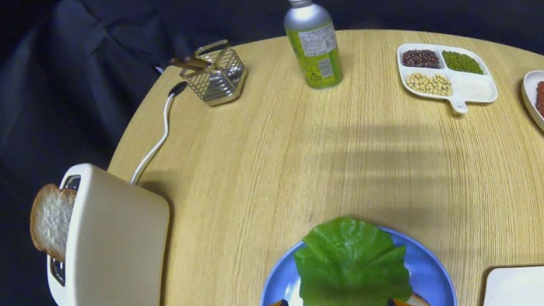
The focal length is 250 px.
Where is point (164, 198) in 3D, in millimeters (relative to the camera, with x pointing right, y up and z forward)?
(-187, -77, 406)

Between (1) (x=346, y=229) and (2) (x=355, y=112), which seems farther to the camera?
(2) (x=355, y=112)

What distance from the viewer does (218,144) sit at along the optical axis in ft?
1.376

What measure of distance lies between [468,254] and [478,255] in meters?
0.013

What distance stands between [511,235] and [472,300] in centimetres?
10.4

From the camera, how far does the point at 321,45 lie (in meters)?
0.319

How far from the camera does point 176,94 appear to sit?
57.8cm

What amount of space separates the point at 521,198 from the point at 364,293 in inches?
9.57

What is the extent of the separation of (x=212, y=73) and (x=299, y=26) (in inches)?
6.86

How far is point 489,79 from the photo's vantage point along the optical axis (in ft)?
0.972

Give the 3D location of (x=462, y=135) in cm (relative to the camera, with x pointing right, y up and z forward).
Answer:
(25.0, 4.0, 27.6)

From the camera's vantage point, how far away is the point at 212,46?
1.456 ft

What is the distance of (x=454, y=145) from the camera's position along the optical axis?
0.894 feet

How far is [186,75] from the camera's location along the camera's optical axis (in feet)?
1.308

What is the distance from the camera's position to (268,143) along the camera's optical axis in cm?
37.9

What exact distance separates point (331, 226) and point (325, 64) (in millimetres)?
261

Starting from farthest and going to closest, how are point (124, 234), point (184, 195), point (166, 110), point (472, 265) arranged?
point (166, 110) → point (184, 195) → point (124, 234) → point (472, 265)

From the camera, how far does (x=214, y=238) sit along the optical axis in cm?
32.8

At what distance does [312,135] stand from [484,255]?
0.287 metres

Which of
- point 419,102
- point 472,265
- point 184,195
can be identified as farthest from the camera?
point 184,195

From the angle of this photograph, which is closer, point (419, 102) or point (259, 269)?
point (259, 269)

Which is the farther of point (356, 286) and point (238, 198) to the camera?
point (238, 198)

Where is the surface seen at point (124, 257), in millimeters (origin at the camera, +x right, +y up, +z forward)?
(-204, -135, 267)
